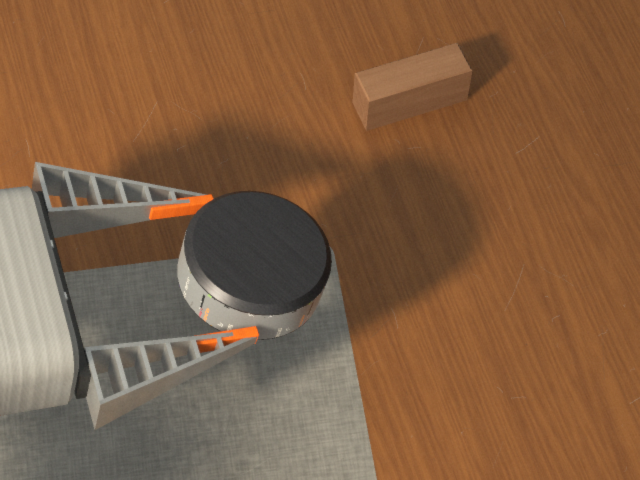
<question>The can at 254,263 is how far from the camera? Measure in cm.</question>
<answer>87.8</answer>
<question>Quick one: depth of the point at 14,367? Measure in cm.</question>
<answer>79.9</answer>
<question>I'd like the distance from the camera to the point at 146,415. Measure in cm.</question>
<answer>96.3</answer>
<question>how far away is the block at 411,86 from the camera in this shot
Measure in cm.</question>
<answer>105.3</answer>
<question>So how far away from us is the point at 133,286 in this picture? Measure in cm.</question>
<answer>100.9</answer>
